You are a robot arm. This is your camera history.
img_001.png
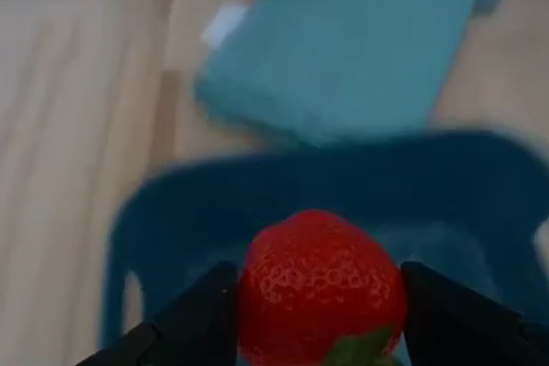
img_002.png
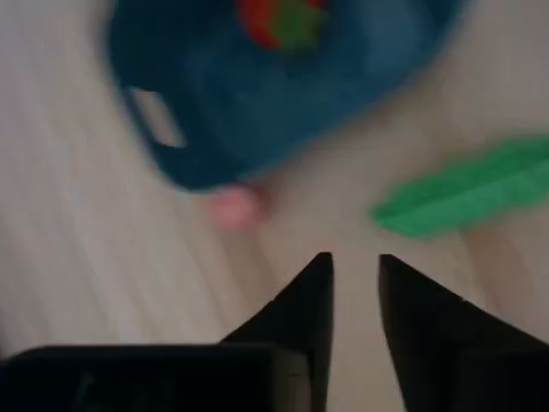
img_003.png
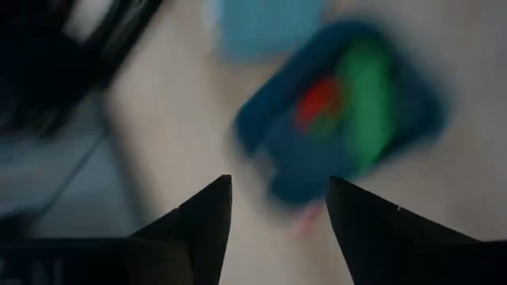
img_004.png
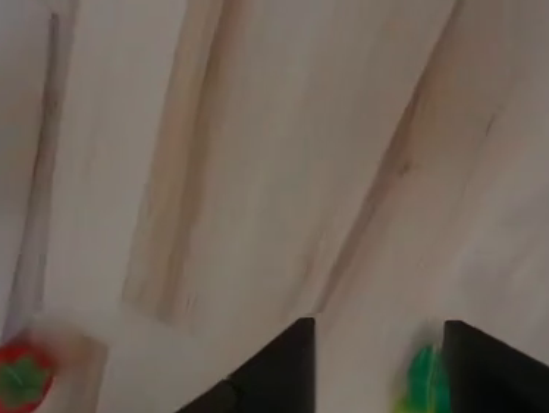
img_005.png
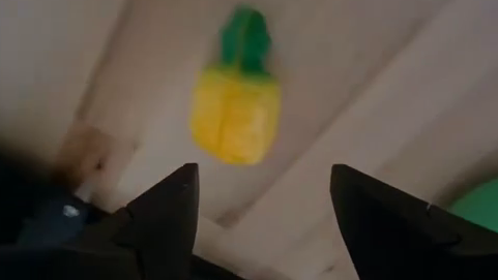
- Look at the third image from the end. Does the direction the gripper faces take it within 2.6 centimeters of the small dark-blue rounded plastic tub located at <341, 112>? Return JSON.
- {"answer": false}
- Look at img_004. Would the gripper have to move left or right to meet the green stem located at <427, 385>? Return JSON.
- {"answer": "right"}
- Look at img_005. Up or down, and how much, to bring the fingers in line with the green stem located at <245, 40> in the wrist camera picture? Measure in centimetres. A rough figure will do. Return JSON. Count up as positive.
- {"up_cm": 4}
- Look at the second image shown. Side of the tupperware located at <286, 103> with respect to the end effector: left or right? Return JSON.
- {"answer": "left"}
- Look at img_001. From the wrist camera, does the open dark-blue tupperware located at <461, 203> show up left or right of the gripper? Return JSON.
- {"answer": "right"}
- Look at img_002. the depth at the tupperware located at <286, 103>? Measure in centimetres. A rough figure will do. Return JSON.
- {"answer_cm": 21}
